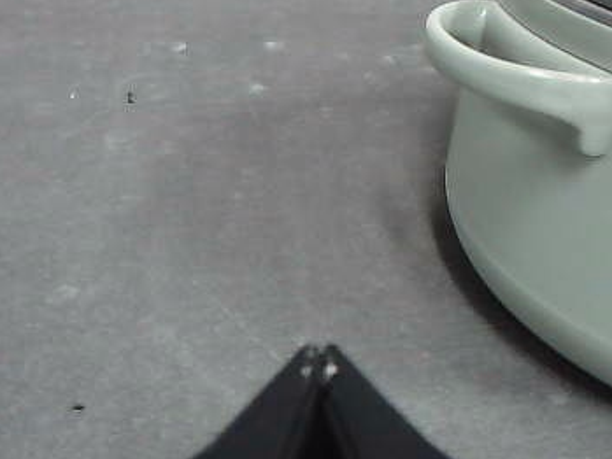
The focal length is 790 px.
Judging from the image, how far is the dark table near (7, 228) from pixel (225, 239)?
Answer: Between the dark table near (7, 228) and pixel (225, 239), the distance is 3.8in.
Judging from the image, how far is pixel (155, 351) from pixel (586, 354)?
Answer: Between pixel (155, 351) and pixel (586, 354), the distance is 6.1in.
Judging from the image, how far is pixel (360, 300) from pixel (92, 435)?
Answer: Between pixel (360, 300) and pixel (92, 435), the distance is 4.6in.
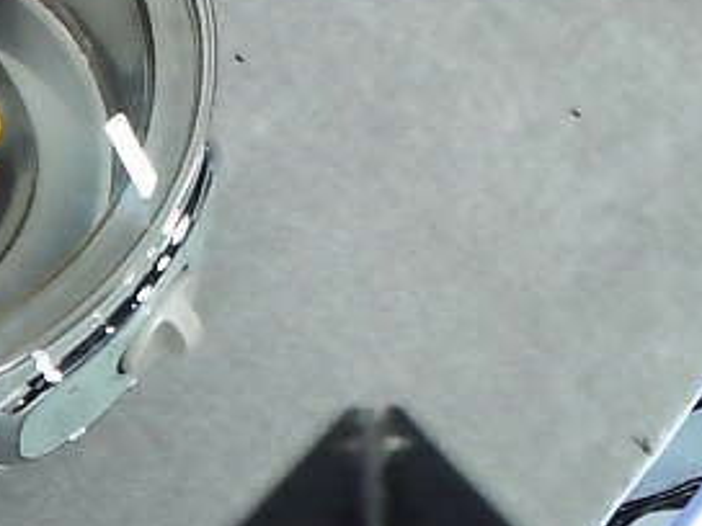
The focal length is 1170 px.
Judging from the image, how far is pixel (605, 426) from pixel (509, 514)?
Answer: Between pixel (605, 426) and pixel (509, 514), the distance is 2.4in.
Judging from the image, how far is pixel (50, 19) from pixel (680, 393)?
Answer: Between pixel (50, 19) and pixel (680, 393), the distance is 12.2in.
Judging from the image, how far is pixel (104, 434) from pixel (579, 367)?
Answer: Between pixel (104, 434) and pixel (579, 367), the distance is 8.0in.
